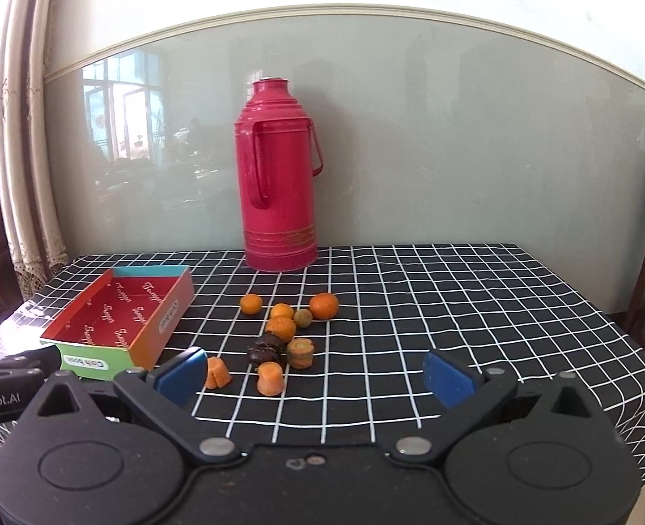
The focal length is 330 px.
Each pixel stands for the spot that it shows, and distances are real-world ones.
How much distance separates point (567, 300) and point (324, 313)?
0.430 meters

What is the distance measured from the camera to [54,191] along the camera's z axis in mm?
706

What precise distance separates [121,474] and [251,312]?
446 millimetres

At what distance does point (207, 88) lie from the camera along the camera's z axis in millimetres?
630

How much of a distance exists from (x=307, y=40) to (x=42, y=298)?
0.784 m

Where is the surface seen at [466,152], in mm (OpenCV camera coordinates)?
(323, -248, 670)

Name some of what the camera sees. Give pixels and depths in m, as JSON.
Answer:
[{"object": "tall red thermos", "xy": [278, 174], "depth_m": 0.557}]

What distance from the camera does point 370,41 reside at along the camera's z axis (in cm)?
58.9

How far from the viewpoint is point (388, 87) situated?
62.6 centimetres

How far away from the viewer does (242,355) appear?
39.9 centimetres

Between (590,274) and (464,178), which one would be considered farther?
(590,274)

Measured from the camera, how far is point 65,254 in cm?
72.5

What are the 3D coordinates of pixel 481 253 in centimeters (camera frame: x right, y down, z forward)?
(35.1, -2.1, 67.6)

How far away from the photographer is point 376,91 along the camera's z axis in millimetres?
630

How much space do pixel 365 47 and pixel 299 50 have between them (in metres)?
0.139

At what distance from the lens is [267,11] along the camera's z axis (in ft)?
1.850

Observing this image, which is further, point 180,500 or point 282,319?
point 282,319

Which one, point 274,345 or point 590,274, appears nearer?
point 274,345
